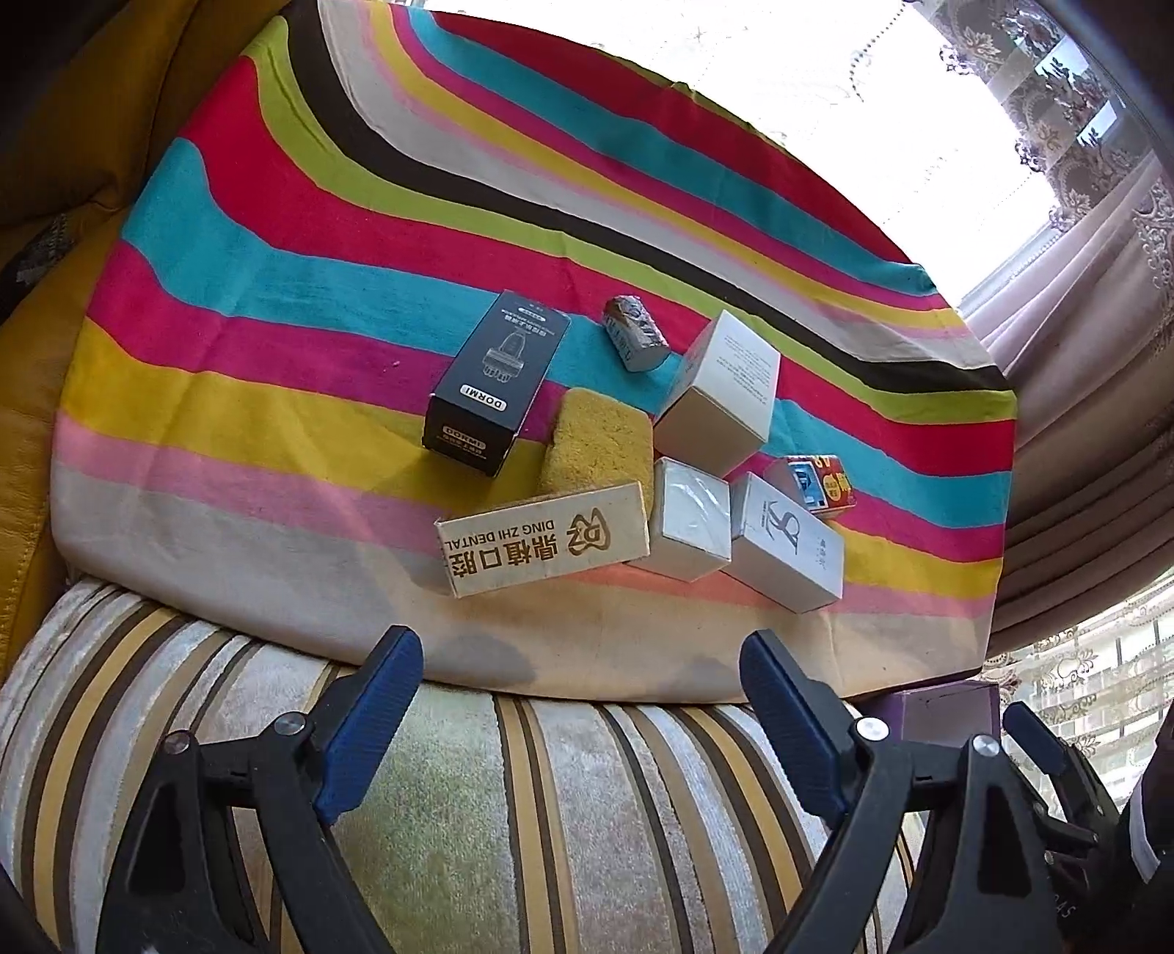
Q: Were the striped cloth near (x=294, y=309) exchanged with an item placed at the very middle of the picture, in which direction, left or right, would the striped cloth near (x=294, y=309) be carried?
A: Right
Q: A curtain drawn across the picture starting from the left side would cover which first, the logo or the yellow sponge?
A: The yellow sponge
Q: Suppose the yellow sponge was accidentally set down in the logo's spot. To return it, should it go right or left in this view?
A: Left
